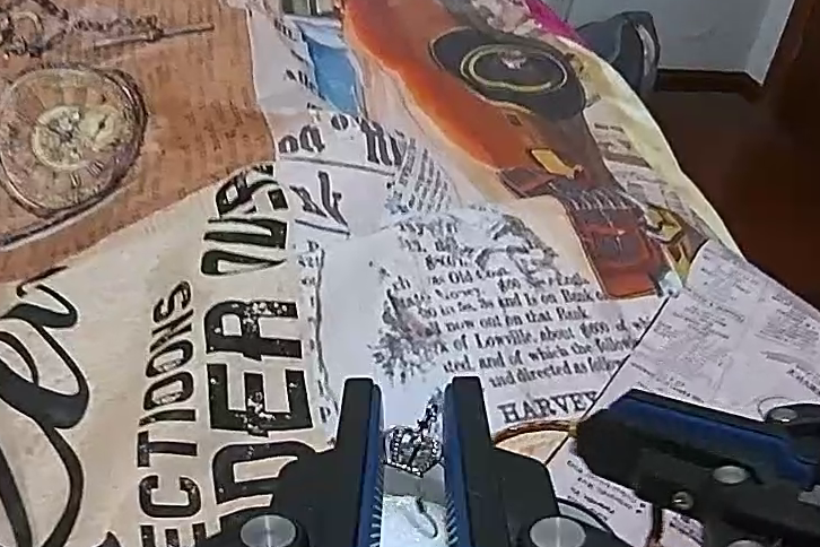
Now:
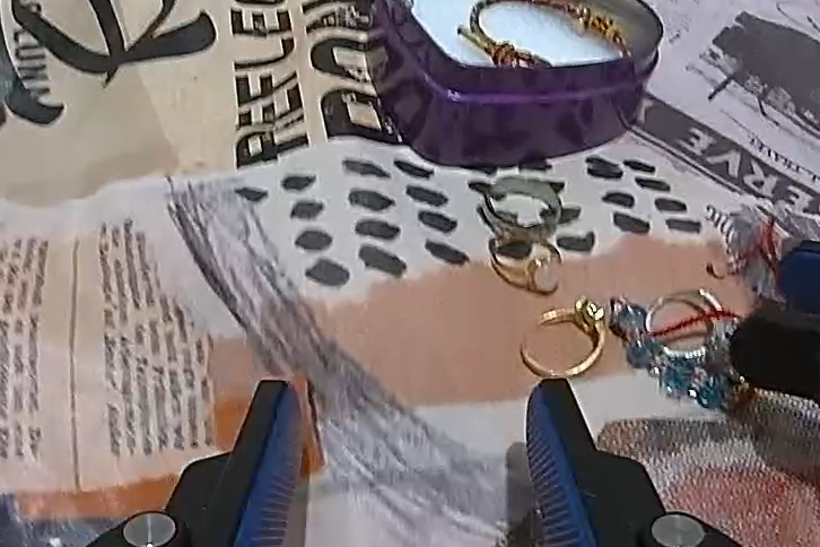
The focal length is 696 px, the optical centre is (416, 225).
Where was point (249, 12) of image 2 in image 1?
[160, 529]
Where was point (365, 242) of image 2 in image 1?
out of view
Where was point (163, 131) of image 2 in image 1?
out of view
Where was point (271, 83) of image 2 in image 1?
out of view
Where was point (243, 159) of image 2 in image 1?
out of view
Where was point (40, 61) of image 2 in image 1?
out of view
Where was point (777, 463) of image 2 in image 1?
out of view
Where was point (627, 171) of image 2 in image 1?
out of view
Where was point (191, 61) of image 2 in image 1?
out of view
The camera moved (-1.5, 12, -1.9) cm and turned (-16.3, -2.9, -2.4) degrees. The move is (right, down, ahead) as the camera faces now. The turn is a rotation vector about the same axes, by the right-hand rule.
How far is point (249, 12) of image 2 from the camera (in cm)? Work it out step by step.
Match in image 1: (160, 529)
Lens distortion: too large to triangulate
Estimated depth ~ 25.7 cm
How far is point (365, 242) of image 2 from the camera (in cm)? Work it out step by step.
Match in image 1: out of view, so can't triangulate
Estimated depth ~ 17.4 cm
